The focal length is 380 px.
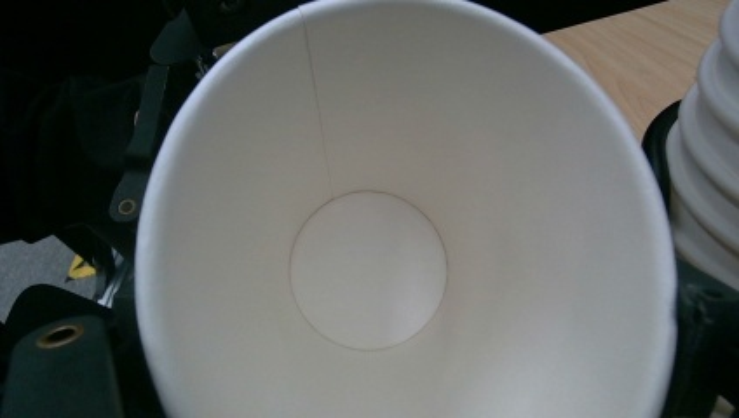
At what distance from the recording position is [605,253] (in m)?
0.064

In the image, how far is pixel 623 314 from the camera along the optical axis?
6.1cm

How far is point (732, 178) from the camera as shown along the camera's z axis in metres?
0.087

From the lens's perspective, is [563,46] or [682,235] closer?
[682,235]

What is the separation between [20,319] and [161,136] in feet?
0.861

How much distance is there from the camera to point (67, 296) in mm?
275

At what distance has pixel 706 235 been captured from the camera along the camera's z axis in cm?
9.8

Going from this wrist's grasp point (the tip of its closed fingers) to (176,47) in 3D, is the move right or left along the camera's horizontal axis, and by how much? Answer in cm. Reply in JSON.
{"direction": "left", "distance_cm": 7.5}

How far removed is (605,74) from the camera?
0.367 metres

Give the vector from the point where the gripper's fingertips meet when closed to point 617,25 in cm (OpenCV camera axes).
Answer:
(27.7, -22.0, 31.7)

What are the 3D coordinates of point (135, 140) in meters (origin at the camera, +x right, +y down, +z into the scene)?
(-0.070, -0.021, 0.113)

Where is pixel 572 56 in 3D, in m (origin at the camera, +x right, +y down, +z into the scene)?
(0.219, -0.165, 0.402)

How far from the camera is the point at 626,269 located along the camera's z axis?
0.201 ft

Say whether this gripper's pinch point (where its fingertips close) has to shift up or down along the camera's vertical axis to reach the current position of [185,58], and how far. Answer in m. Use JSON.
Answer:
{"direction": "up", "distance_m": 0.060}

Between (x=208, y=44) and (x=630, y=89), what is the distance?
36.8 centimetres

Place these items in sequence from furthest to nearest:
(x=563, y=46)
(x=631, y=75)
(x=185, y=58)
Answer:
(x=563, y=46) > (x=631, y=75) > (x=185, y=58)

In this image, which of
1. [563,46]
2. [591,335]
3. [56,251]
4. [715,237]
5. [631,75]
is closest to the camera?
[591,335]

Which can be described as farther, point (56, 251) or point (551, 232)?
point (56, 251)

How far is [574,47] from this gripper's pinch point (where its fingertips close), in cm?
41.9

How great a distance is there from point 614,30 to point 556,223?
47.3cm

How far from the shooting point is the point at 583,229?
6.8 cm

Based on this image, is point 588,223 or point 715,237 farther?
point 715,237

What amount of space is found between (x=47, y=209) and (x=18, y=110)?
0.083 metres

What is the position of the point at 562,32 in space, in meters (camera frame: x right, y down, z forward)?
(0.230, -0.211, 0.445)

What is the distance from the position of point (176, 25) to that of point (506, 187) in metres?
0.128

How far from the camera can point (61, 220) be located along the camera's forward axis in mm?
342

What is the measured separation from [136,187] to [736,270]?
0.162 metres
